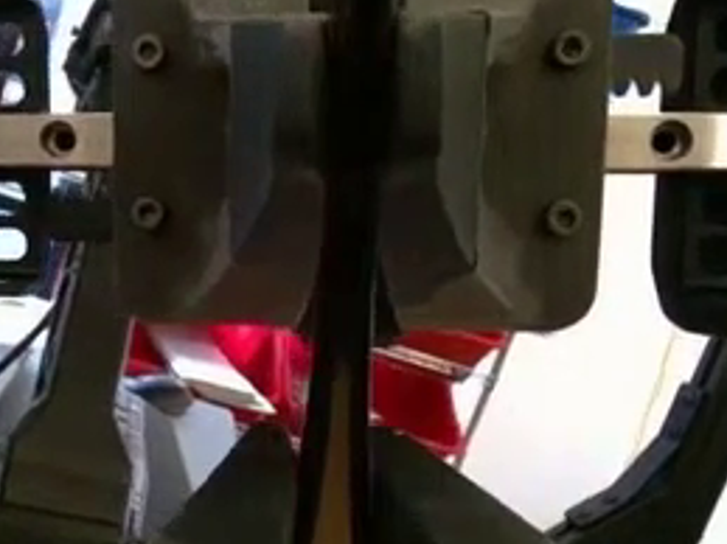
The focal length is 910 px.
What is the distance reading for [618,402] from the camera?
9.251ft

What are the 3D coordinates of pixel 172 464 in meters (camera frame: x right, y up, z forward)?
(-0.243, -0.244, 1.125)

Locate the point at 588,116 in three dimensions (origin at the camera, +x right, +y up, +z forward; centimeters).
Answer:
(2.8, 2.0, 12.2)

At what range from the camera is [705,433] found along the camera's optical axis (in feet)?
1.829

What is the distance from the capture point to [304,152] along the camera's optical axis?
0.086 m

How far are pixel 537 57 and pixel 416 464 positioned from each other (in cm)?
5.8

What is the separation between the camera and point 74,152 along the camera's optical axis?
0.146 m

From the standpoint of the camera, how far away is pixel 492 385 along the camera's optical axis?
9.059 ft

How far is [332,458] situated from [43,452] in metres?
0.382

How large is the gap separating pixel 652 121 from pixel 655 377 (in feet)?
9.219

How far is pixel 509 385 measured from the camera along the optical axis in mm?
2781

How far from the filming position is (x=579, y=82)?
4.80 inches

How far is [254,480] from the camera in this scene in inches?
3.38

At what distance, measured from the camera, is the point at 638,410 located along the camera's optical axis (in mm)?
2830

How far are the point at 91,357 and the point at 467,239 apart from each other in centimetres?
40.4

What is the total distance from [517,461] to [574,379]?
0.970ft

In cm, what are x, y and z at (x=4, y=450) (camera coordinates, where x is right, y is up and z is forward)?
(-17.8, -8.8, 42.7)
